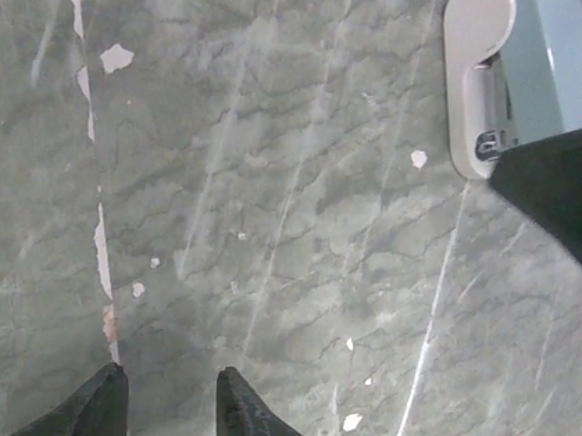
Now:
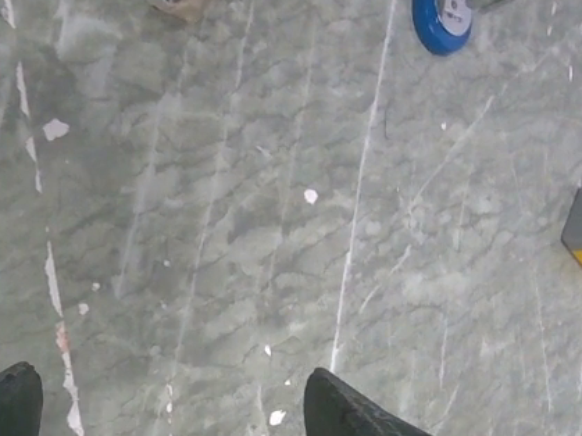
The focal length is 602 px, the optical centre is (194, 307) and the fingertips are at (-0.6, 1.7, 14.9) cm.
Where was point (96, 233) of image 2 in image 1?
[159, 196]
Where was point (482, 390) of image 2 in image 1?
[580, 395]
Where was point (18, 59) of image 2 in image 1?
out of view
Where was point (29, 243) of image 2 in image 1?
[76, 206]
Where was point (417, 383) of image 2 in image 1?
[510, 386]
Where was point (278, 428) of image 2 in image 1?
[352, 434]
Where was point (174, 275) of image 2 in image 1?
[249, 251]
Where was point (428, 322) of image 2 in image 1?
[532, 315]
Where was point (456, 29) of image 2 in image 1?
out of view
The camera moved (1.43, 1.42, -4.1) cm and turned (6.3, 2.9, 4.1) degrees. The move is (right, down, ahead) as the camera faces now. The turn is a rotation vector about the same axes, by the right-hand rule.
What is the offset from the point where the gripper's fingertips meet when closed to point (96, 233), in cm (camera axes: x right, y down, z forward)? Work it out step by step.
Same point in image 1: (159, 196)
Lens distortion: small
With the camera's turn undone = (159, 196) rotated by (-6.3, -2.9, -4.1) degrees = (124, 267)
Parallax in y = 267 - 233 = 34 px
Pixels from centre = 267 - 307 = -40 px
Depth = (focal length × move down - pixels from centre × move ahead) / parallax = (602 × 1.42 - (-40) × (-4.1)) / 34 = (854.84 - 164) / 34 = 690.84 / 34 = 20.3 cm
Right of the camera = (x - centre x) × depth / focal length = (96 - 194) × 20.3 / 602 = -3.3 cm
Down from the camera = (y - centre y) × depth / focal length = (233 - 307) × 20.3 / 602 = -2.5 cm
From the fingertips = (right, down, depth) - fingertips = (-3.3, -2.5, 20.3) - (-0.6, 1.7, 14.9) = (-2.7, -4.2, 5.4) cm
Is that point where the fingertips would close? no
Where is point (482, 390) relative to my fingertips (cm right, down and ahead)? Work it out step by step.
Same point in image 1: (580, 395)
Lens distortion: small
With the camera's turn undone = (580, 395) rotated by (-6.3, -2.9, -4.1) degrees = (553, 433)
Parallax in x = 553 - 482 = 71 px
Pixels from centre = 553 - 194 = 359 px
Depth = (focal length × move right - pixels from centre × move ahead) / parallax = (602 × 1.43 - 359 × (-4.1)) / 71 = (860.86 - (-1471.9)) / 71 = 2332.76 / 71 = 32.9 cm
Right of the camera ≈ 15.9 cm
Down from the camera ≈ 4.6 cm
From the fingertips = (right, down, depth) - fingertips = (15.9, 4.6, 32.9) - (-0.6, 1.7, 14.9) = (16.5, 2.9, 18.0) cm
Is that point where the fingertips would close? no
